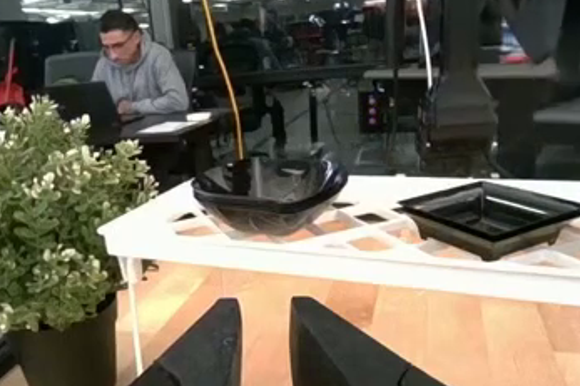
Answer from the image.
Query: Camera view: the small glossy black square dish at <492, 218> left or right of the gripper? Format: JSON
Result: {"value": "right"}
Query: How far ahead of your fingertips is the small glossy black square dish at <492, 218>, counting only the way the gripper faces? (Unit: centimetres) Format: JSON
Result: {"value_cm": 15}
